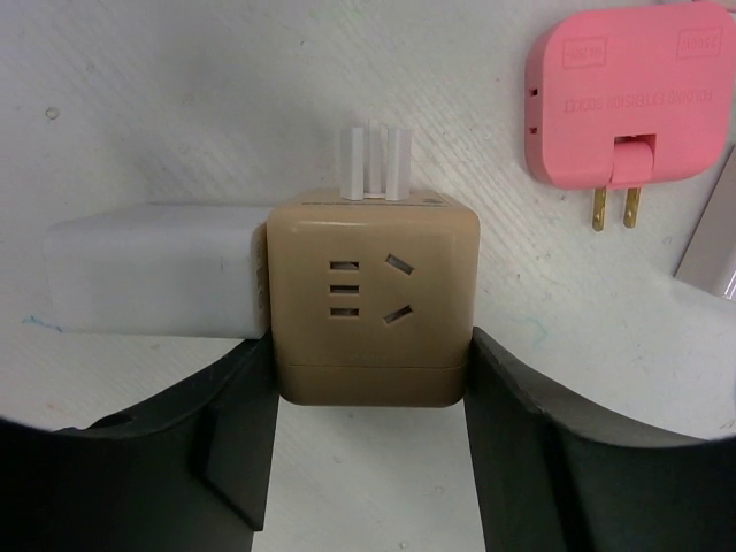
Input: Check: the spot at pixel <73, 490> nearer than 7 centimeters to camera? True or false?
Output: true
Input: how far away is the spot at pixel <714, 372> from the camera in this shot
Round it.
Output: around 20 centimeters
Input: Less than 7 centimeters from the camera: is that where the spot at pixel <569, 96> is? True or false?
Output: false
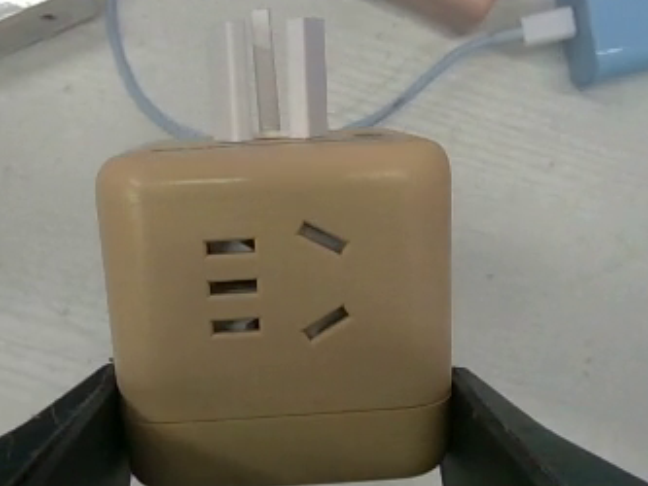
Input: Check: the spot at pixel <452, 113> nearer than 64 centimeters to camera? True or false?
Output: true
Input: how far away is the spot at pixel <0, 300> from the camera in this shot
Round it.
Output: around 27 centimeters
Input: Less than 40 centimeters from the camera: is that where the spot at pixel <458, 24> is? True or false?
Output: true
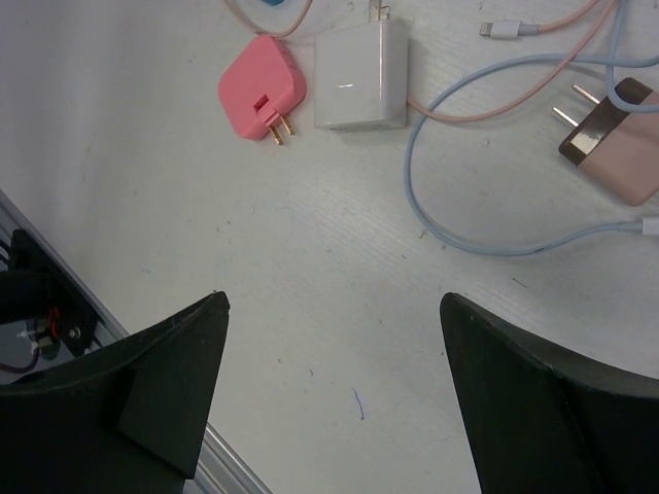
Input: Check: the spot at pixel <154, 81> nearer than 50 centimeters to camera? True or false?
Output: true
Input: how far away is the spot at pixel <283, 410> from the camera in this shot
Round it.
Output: around 33 centimeters
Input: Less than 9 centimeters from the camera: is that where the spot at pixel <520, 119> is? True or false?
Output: false
